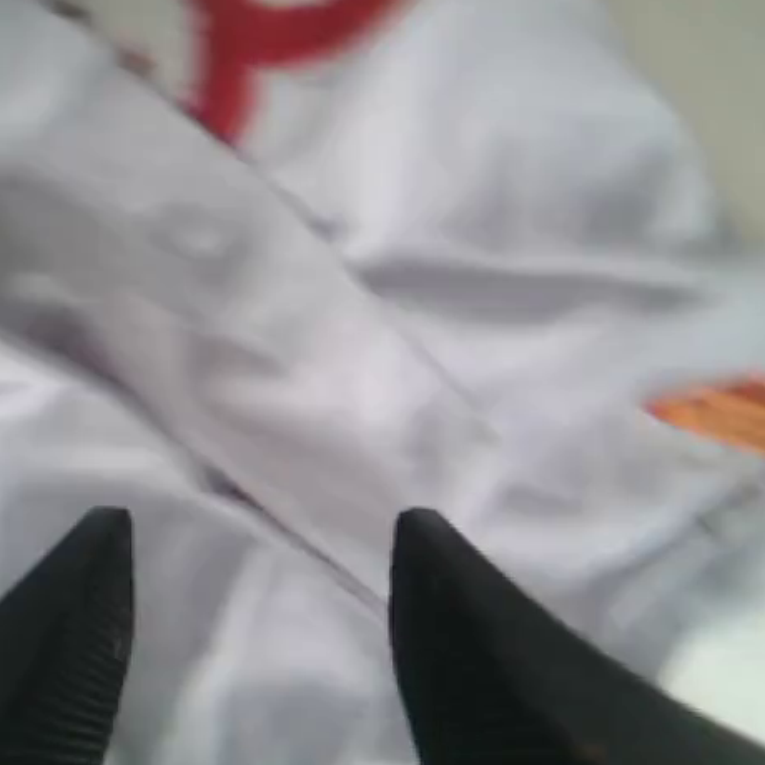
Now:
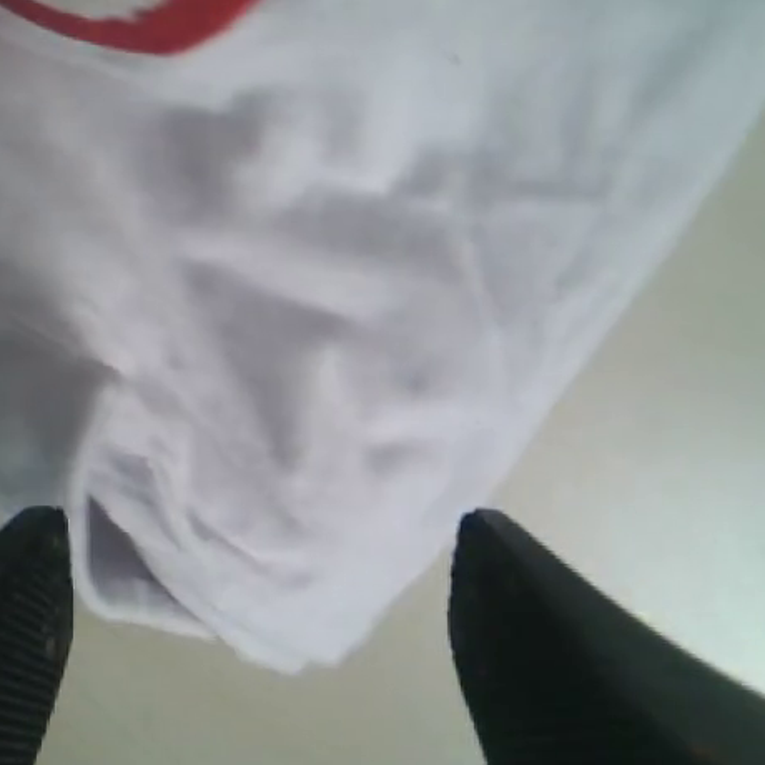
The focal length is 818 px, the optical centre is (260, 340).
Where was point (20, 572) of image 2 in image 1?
on the gripper
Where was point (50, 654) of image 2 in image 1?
on the gripper
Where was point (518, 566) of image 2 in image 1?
on the gripper
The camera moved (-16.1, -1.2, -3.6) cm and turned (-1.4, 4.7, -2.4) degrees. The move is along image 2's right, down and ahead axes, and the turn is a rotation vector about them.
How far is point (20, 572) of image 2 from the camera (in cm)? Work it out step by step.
Match in image 1: it moves with the camera, so can't triangulate
Depth by eye ≈ 9.6 cm
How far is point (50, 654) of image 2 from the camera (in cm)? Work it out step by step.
Match in image 1: it moves with the camera, so can't triangulate
Depth by eye ≈ 10.8 cm
